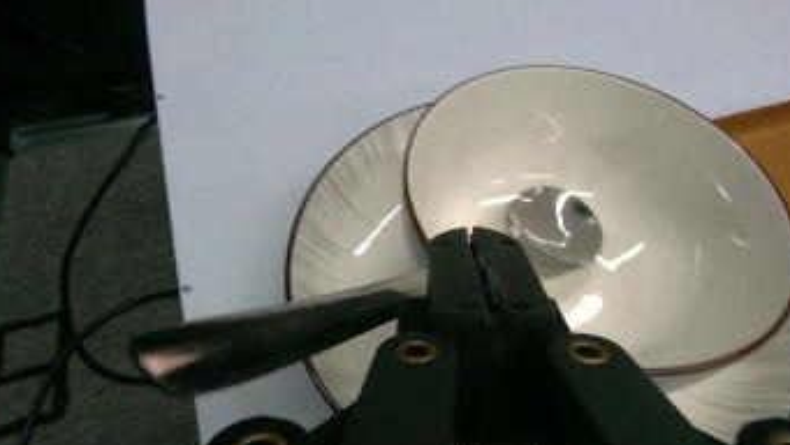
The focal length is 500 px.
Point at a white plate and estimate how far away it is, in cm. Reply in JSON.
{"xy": [355, 246], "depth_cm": 19.1}
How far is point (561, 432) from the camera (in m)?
0.068
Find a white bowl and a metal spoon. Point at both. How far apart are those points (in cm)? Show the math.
White bowl: at (684, 290), depth ~ 16.4 cm
Metal spoon: at (561, 244), depth ~ 17.9 cm
Difference in the image plane ~ 3.9 cm
Depth difference = 17.9 - 16.4 = 1.5 cm
Total distance = sqrt(difference in the image plane**2 + depth difference**2) = sqrt(3.9**2 + 1.5**2) = 4.2 cm
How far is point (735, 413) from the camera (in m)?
0.154
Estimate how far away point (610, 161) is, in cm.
18.6
